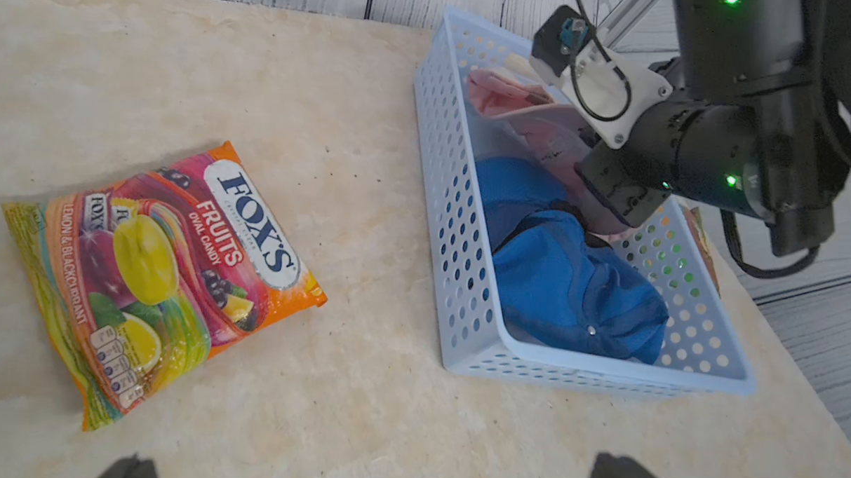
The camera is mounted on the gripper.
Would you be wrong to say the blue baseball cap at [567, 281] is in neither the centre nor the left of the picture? No
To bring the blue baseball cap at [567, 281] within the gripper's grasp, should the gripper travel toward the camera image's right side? Yes
